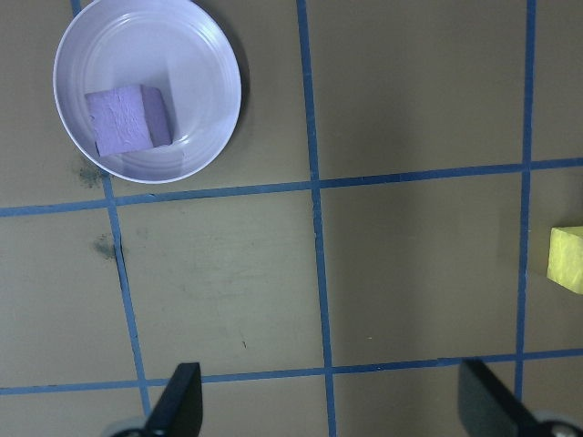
Operator: Distance of the surface at column 174, row 133 from the lens?
1. 31.0 cm
2. 46.9 cm
Robot: 2
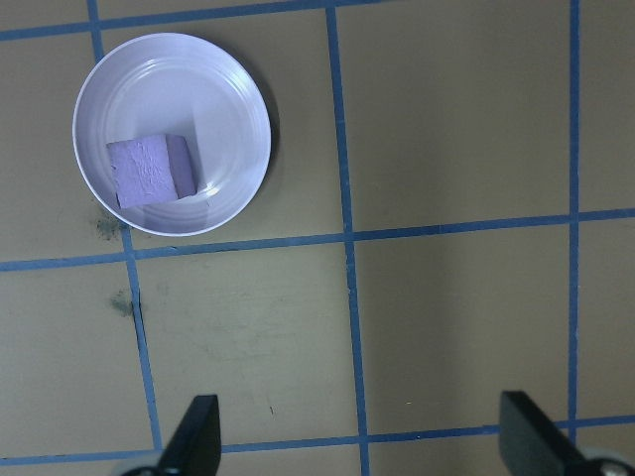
Operator: Distance of the surface at column 547, row 378 from the lens?
1. 72.7 cm
2. 103.2 cm
3. 51.2 cm
Robot: 3
